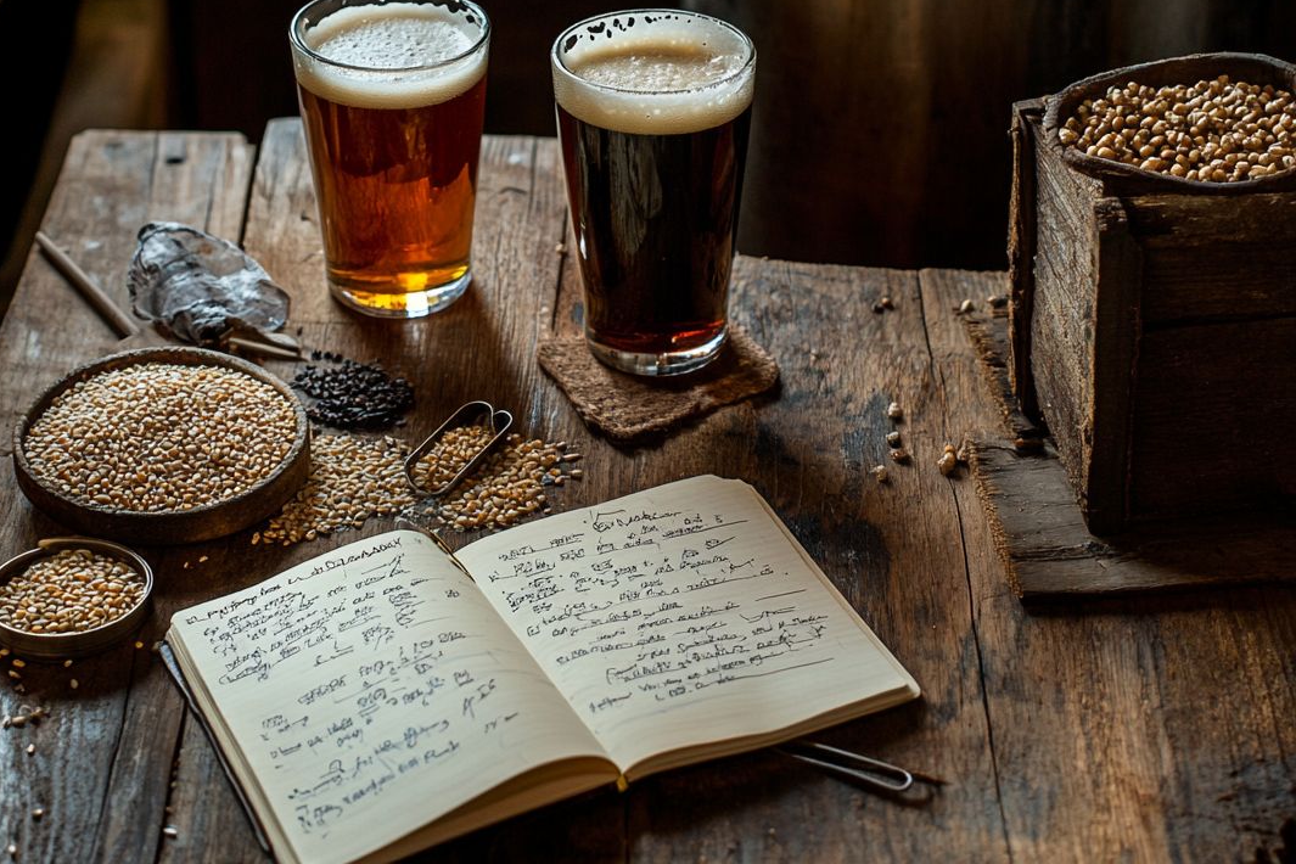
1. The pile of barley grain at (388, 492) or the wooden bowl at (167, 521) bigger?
The pile of barley grain.
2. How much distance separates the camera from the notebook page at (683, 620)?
About 944 millimeters.
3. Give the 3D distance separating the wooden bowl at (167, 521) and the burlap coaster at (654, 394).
About 222 millimeters.
